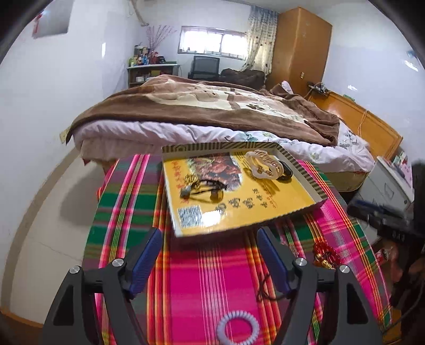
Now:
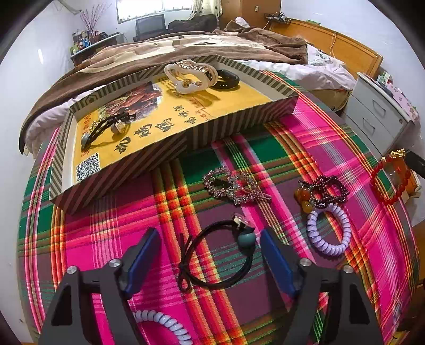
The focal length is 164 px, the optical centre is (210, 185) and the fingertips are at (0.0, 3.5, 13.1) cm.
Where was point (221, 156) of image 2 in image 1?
[280, 233]
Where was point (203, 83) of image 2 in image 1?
[274, 175]
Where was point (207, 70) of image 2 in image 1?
[278, 166]
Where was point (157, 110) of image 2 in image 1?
[241, 187]
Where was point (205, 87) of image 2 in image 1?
[274, 178]
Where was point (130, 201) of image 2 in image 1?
[228, 248]
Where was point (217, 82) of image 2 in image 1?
[281, 176]
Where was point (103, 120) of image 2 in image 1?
[199, 179]
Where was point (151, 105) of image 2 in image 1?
[236, 181]
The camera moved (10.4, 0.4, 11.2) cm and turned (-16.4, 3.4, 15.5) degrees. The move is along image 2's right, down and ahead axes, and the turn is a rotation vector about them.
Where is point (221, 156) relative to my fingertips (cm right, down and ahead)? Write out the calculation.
In image 1: (280, 233)
Lens distortion: too large to triangulate
Depth by eye ~ 16.3 cm
Right of the camera = (x - centre x) * depth / focal length = (221 - 210) * 16.3 / 164 = 1.1 cm
Down from the camera = (y - centre y) * depth / focal length = (156 - 185) * 16.3 / 164 = -2.9 cm
From the fingertips = (right, down, depth) - fingertips = (1.1, -2.9, 16.3) - (0.0, 3.5, 13.1) = (1.1, -6.4, 3.2) cm
Between the fingers? no
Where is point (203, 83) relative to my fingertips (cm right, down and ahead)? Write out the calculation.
In image 1: (274, 175)
Lens distortion: too large to triangulate
Depth by eye ~ 19.6 cm
Right of the camera ~ -1.0 cm
Down from the camera ~ -14.3 cm
From the fingertips = (right, down, depth) - fingertips = (-1.0, -14.3, 19.6) - (0.0, 3.5, 13.1) = (-1.0, -17.8, 6.5) cm
Between the fingers? no
